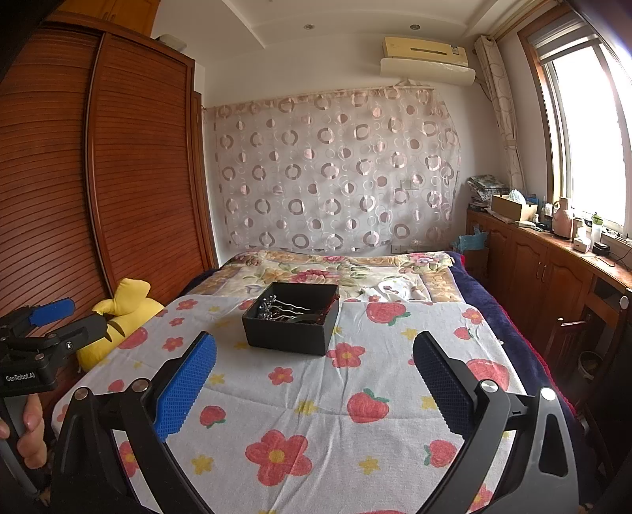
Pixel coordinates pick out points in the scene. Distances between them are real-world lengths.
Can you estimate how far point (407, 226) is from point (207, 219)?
1.88 m
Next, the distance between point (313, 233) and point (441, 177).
1.26 m
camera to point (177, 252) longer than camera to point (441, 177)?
no
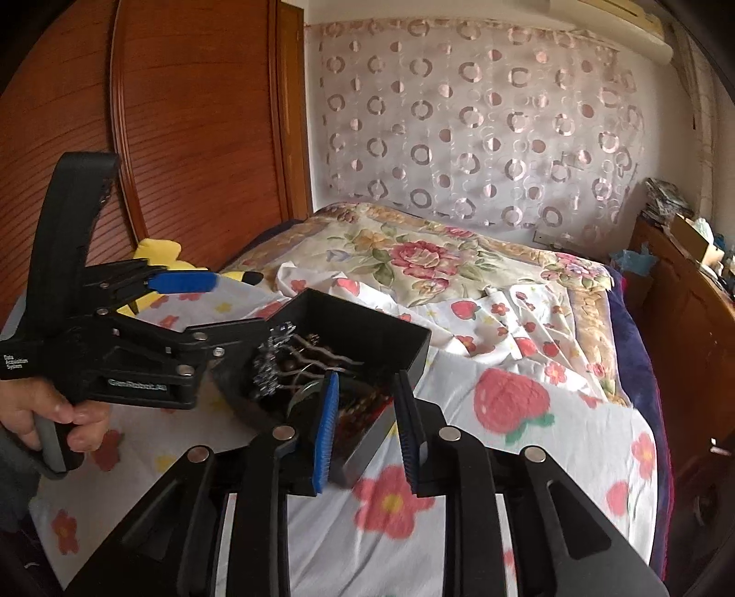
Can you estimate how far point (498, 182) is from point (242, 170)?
1.49 m
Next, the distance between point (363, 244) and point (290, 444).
1.02 m
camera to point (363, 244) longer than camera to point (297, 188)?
no
